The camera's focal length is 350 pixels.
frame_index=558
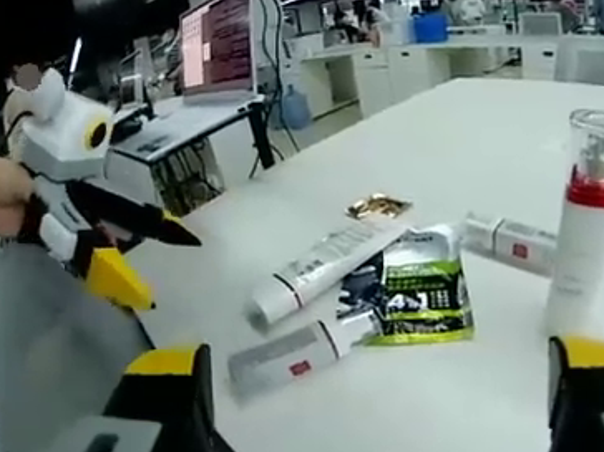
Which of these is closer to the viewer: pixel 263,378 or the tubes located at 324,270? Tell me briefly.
Closer: pixel 263,378
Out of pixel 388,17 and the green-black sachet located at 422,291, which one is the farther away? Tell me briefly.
Pixel 388,17 is the farther one.
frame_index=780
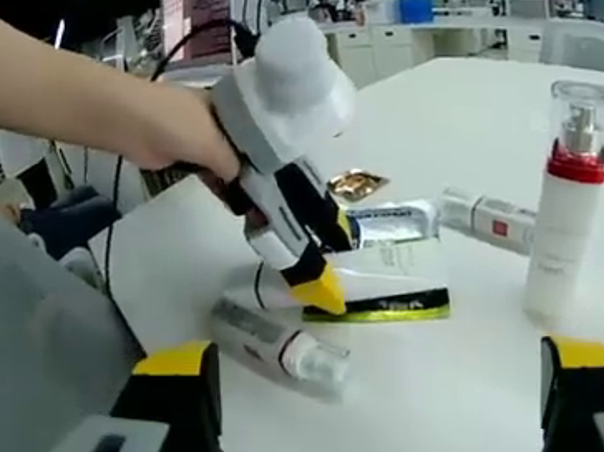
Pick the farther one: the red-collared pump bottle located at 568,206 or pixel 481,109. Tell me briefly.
The farther one is pixel 481,109.
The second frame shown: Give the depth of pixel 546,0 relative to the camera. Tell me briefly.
The camera is 1.985 m from pixel 546,0.
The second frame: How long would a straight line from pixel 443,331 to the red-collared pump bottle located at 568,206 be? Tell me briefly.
It comes to 0.126 m.
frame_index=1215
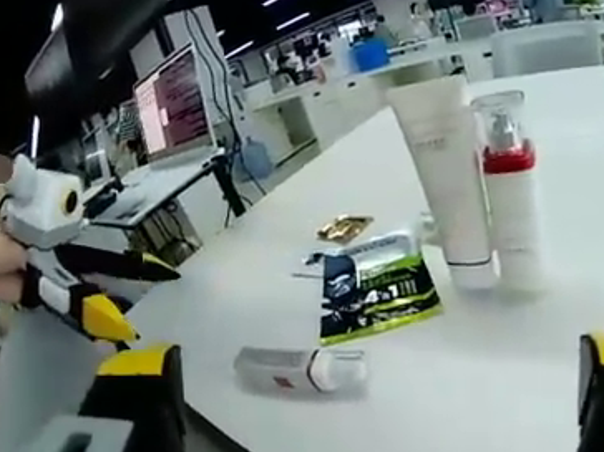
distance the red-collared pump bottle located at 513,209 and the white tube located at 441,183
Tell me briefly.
Just about 0.058 m.
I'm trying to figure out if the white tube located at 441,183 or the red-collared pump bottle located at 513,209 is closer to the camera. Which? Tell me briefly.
The closer one is the red-collared pump bottle.
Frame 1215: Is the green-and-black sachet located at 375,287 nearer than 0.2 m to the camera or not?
No
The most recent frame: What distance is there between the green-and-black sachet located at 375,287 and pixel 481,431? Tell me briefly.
It comes to 0.190 m.
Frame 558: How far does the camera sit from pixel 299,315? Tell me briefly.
Estimated at 0.319 m.
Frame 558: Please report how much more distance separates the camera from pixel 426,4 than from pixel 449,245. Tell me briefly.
It's 3.999 m farther away.
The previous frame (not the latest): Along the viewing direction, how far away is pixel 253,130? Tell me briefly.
The depth is 0.186 m.
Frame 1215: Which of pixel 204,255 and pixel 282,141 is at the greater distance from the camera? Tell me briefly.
It would be pixel 282,141.
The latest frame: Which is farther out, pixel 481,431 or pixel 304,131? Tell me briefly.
Pixel 304,131 is the more distant one.
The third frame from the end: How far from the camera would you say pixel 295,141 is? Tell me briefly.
Approximately 3.322 m.
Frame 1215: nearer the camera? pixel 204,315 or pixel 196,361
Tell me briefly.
Pretty sure it's pixel 196,361.
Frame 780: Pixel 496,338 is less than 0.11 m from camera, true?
No
